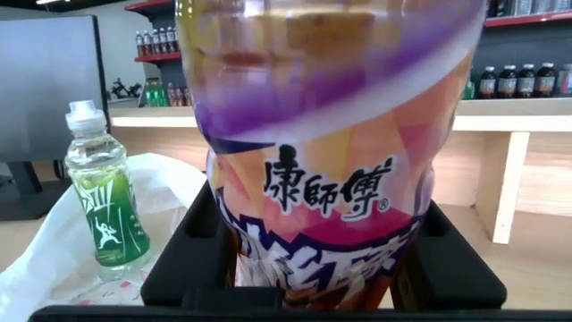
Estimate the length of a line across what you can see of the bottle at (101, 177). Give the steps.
Real span ≈ 23.6 cm
Opposite edges: (78, 102), (131, 270)
Span in pixels = sqrt((131 - 78)^2 + (270 - 102)^2) = 176 px
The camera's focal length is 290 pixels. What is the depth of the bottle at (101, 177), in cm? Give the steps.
Distance = focal length * real span / span in pixels = 290 * 23.6 / 176 = 38.9 cm
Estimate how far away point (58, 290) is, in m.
0.370
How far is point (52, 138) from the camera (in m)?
0.651
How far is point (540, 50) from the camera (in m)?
1.494
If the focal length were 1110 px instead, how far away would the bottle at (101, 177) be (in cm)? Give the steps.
Distance = focal length * real span / span in pixels = 1110 * 23.6 / 176 = 148.8 cm
